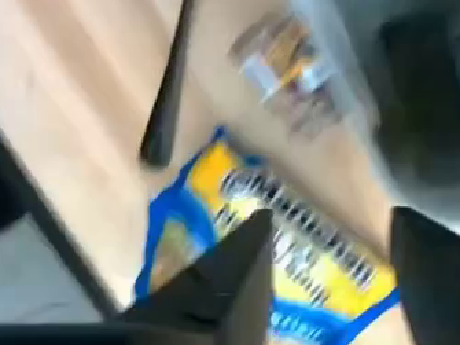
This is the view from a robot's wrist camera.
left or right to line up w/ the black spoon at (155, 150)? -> Left.
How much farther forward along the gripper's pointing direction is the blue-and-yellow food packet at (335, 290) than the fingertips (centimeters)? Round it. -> 9 cm.
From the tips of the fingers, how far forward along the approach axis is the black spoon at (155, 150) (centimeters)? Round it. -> 15 cm.
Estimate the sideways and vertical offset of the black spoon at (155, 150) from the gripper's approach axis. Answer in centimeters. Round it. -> Left by 9 cm / down by 3 cm.
